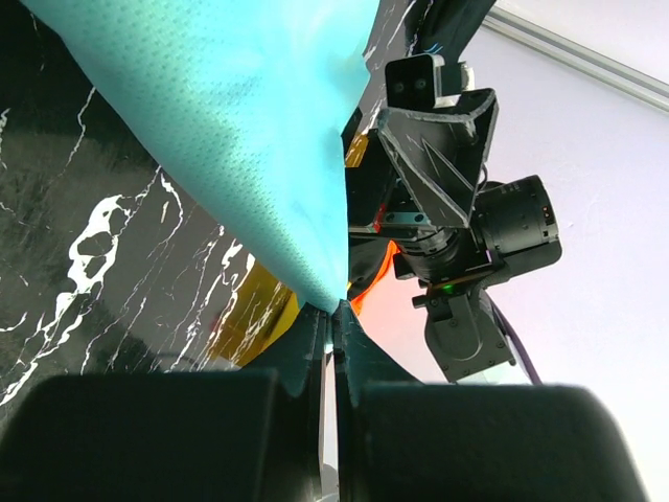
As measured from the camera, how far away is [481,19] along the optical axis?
0.625 m

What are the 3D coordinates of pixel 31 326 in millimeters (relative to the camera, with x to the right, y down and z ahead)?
(-110, 26, 146)

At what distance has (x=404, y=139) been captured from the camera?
189 millimetres

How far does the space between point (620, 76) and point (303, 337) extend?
82.1 centimetres

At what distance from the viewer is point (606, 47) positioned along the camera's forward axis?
657mm

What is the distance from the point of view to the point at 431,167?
214 millimetres

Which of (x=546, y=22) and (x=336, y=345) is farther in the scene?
(x=546, y=22)

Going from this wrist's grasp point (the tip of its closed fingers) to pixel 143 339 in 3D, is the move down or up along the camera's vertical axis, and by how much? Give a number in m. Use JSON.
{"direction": "down", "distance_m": 0.029}

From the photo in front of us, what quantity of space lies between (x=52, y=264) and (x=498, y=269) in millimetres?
292

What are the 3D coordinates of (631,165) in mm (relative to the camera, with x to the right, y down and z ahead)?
(509, -153, 693)

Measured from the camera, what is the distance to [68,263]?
146 millimetres

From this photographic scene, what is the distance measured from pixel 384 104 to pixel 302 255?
1.241ft

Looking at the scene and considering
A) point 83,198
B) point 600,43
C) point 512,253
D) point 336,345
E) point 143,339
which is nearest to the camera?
point 336,345

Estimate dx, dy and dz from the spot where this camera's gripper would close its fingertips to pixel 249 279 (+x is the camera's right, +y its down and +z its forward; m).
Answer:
(-0.072, 0.002, 0.200)

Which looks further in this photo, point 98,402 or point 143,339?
point 143,339

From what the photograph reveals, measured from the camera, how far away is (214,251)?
0.255m

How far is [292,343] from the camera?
3.89 inches

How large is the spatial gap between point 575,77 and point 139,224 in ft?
2.598

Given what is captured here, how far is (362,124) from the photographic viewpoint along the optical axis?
0.416 meters

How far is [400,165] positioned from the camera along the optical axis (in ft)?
0.630

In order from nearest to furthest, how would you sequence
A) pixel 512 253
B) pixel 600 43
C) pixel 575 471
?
pixel 575 471, pixel 512 253, pixel 600 43

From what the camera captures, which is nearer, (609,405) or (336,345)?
(336,345)

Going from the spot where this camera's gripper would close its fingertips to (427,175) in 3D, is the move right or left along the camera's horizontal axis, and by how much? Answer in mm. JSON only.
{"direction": "right", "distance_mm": 48}

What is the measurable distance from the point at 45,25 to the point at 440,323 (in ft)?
0.977

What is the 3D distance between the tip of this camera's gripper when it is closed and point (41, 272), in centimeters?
10.0

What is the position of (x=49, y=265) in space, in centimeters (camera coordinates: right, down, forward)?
(-9.9, 0.4, 13.9)

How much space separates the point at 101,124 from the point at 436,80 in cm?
24.2
